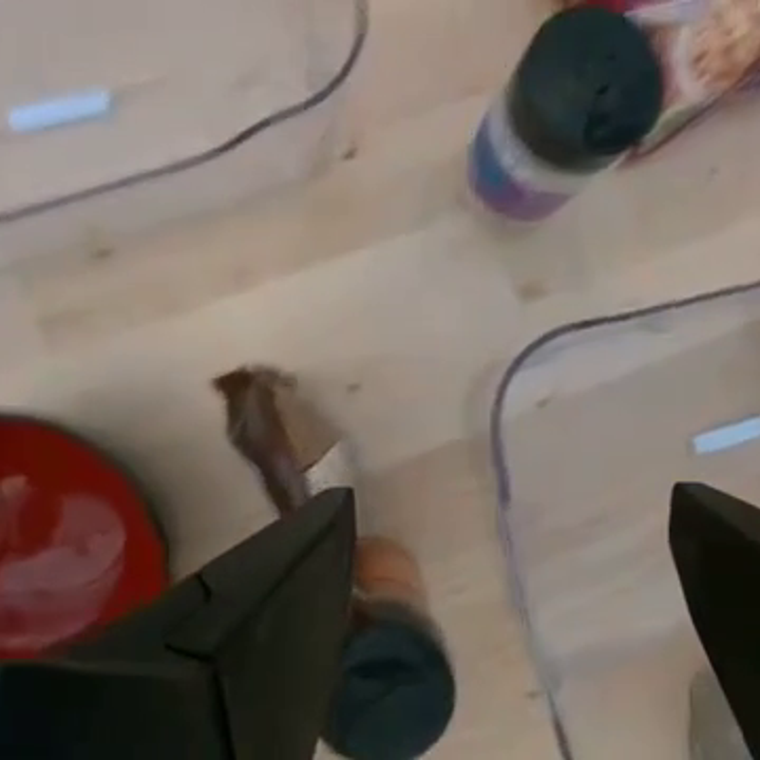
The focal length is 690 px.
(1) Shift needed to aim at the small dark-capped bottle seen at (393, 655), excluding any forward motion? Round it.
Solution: 1 inch to the left, then 3 inches down
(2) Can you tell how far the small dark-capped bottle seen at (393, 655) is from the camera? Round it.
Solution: 8 inches
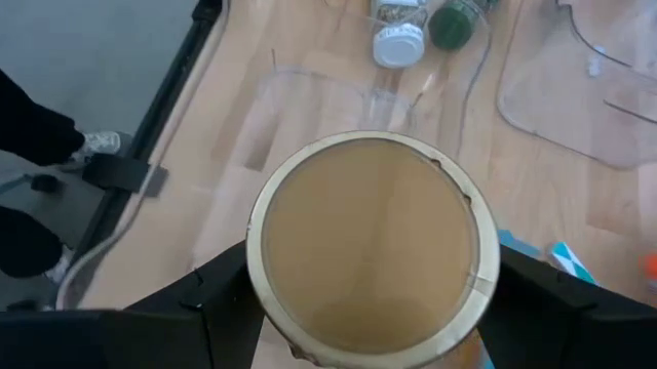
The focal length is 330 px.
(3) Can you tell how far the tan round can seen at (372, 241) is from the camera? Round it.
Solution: 3 inches
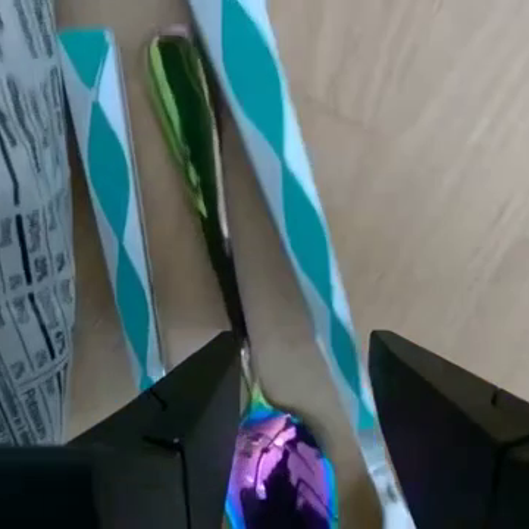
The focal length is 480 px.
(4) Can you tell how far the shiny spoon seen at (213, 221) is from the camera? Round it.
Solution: 4 inches
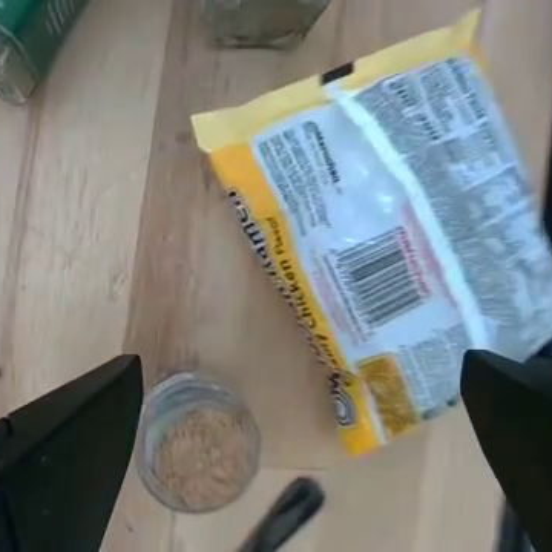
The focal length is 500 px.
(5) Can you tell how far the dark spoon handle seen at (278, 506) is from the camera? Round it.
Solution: 8 inches
